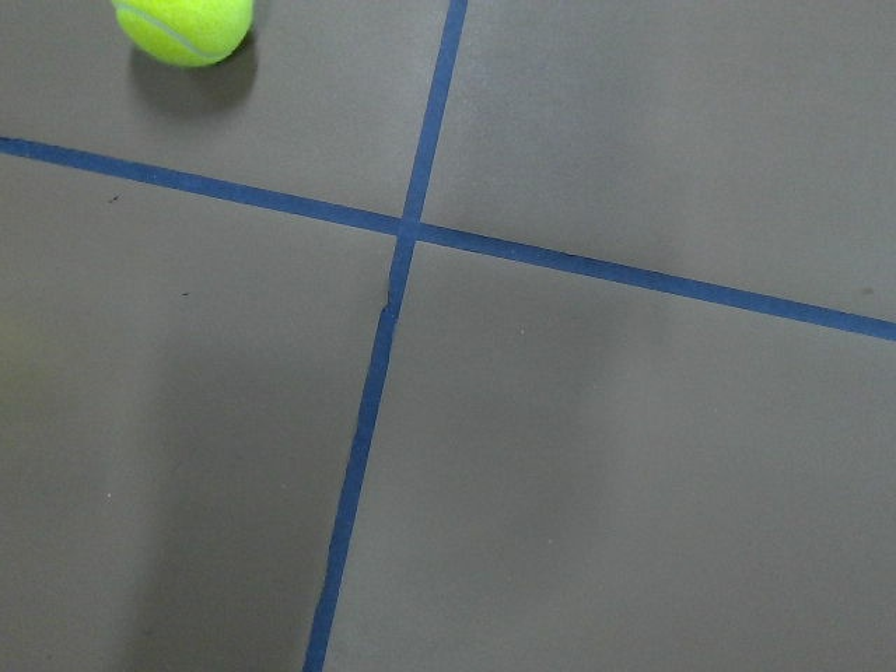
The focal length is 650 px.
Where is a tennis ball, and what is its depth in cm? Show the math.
Pixel: (188, 34)
Opposite edges: (128, 33), (245, 33)
Apparent size = 245 - 128 = 117 px
Physical size ≈ 5.6 cm
Distance from the camera = focal length · physical size / apparent size = 650 · 5.6 / 117 = 31.1 cm
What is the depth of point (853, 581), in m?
0.350
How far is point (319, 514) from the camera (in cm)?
34.2
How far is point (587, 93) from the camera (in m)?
0.365
